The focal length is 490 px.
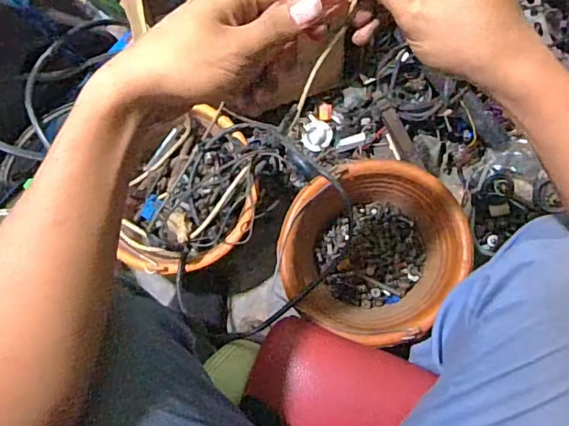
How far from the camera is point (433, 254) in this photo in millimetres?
721

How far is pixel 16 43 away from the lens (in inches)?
28.65

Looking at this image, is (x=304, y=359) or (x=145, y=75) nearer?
(x=145, y=75)

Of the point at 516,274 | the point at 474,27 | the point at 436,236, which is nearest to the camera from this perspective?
the point at 474,27

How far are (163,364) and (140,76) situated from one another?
0.731ft

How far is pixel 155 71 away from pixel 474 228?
2.006ft

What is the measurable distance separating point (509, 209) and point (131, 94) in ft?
2.021

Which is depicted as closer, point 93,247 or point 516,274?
point 93,247

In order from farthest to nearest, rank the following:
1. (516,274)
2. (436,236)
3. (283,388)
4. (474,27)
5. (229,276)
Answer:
(229,276) → (436,236) → (283,388) → (516,274) → (474,27)

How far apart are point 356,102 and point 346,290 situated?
12.64 inches

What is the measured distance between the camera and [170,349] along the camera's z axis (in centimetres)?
40.8

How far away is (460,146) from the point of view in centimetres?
82.9

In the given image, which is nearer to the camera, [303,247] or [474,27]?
[474,27]

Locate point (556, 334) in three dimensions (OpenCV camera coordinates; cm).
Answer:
(20.1, 9.0, 34.9)

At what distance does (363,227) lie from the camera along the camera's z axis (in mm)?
760

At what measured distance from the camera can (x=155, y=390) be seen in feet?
1.228

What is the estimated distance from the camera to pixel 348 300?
772 millimetres

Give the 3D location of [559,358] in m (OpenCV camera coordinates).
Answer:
(0.205, 0.109, 0.352)

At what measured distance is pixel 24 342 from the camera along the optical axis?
0.944 ft

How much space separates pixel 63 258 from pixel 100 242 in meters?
0.024

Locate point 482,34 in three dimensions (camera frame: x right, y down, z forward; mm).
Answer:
(118, -107, 283)

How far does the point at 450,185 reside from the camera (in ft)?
2.681

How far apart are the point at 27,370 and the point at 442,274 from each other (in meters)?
0.544
